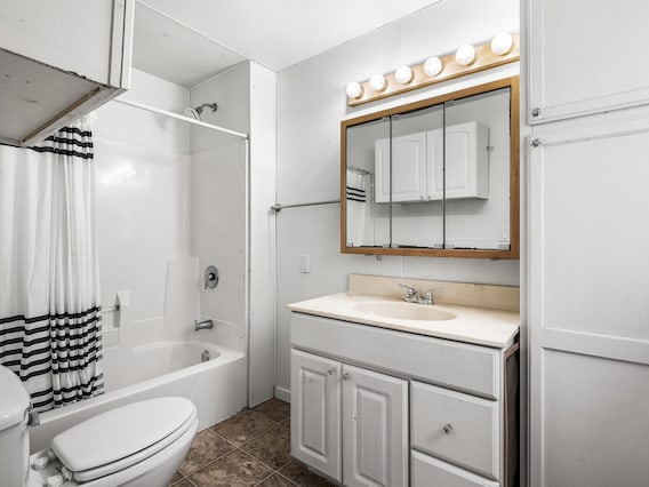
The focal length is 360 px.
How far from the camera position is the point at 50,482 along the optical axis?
108 centimetres

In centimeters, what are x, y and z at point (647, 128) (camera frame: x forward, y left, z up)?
(106, -95, 34)

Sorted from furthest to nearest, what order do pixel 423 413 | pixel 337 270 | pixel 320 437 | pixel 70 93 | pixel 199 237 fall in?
pixel 199 237 > pixel 337 270 > pixel 320 437 > pixel 423 413 > pixel 70 93

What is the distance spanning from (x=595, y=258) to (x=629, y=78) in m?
0.55

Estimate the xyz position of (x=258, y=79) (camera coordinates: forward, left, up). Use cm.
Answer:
(243, 45, 112)

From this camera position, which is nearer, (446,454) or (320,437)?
(446,454)

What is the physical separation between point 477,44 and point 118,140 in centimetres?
225

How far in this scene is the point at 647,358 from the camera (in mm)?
1062

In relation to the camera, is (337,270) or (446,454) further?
(337,270)

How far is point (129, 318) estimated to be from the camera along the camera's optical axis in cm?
242

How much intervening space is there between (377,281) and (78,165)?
167 centimetres

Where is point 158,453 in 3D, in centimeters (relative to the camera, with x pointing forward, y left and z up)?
(123, 57, -72)

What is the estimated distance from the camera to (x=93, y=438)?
1.21m

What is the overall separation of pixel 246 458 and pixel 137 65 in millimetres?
2557

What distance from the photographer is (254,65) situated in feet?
7.88

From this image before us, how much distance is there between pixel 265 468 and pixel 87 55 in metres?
1.83

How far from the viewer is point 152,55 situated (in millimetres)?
2298

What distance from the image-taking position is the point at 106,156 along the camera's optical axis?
2.34m

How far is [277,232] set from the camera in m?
2.56

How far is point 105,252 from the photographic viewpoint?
91.7 inches

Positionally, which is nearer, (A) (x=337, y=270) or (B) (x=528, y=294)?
(B) (x=528, y=294)

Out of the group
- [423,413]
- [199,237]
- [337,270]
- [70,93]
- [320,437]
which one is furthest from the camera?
[199,237]

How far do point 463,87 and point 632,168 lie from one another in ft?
2.94
